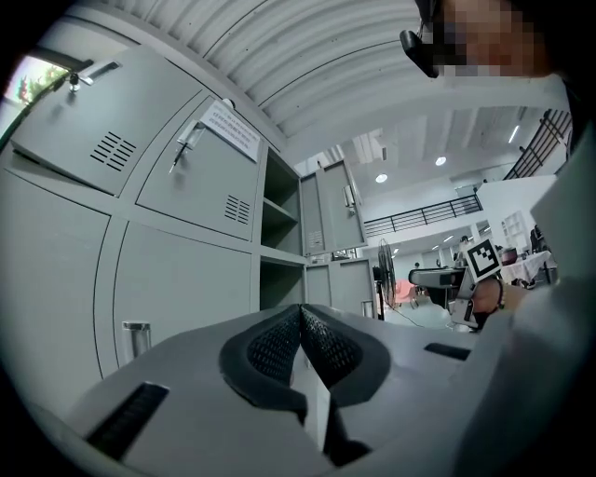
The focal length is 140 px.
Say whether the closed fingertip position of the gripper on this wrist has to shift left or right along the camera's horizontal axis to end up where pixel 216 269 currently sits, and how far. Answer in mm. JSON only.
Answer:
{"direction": "left", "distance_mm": 169}

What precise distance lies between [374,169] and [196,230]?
595.5cm

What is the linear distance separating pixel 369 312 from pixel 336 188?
0.50 meters

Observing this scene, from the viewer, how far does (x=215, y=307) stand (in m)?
0.23

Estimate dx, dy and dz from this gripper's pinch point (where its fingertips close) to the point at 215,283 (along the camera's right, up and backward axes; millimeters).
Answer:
(-167, -37, -138)

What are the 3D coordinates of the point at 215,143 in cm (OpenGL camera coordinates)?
(-21.2, 24.7, -29.9)

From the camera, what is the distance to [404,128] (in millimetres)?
2864

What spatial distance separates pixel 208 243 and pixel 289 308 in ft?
0.75

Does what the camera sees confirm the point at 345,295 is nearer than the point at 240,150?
No

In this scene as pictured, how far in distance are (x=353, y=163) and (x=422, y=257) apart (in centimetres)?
461.6

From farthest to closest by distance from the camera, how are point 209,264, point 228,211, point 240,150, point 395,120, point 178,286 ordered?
point 395,120 → point 240,150 → point 228,211 → point 209,264 → point 178,286

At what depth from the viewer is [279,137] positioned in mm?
1353

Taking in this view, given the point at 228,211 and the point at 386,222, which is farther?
the point at 386,222

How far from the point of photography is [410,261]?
15.768 feet

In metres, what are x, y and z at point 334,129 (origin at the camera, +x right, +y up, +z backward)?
(0.377, 1.075, -1.160)

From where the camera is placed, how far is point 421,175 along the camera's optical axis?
4.22m

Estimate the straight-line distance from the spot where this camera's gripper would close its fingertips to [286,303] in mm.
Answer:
559

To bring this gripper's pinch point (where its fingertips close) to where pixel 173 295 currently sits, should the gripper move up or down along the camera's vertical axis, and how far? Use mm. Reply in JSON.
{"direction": "down", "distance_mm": 42}

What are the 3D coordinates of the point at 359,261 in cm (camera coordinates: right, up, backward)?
(22.5, -8.4, -47.1)

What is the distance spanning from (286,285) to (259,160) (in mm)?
531

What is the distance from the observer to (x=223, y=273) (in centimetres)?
26.7

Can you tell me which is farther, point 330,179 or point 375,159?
point 375,159

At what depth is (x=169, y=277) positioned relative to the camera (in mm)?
179

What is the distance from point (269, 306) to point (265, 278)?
0.15m

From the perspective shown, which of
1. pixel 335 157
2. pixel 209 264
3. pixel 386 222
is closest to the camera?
pixel 209 264

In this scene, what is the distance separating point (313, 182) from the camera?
2.169 feet

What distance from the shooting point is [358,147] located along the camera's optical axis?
3.90m
